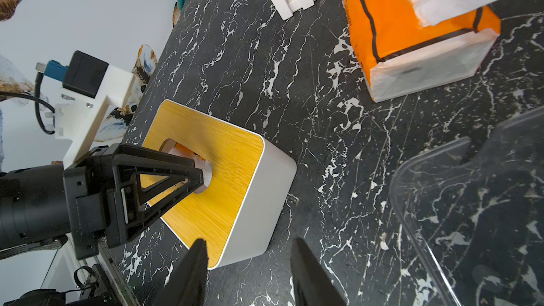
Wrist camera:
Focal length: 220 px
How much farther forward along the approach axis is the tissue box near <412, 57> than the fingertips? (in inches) About 5.2 in, forward only.
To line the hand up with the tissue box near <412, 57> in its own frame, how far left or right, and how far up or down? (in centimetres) Move the gripper 14.0 cm to the right and 5.1 cm up.
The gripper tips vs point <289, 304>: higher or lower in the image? In the image, the gripper tips appear higher than point <289, 304>.
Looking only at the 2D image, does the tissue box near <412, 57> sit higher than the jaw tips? Yes.
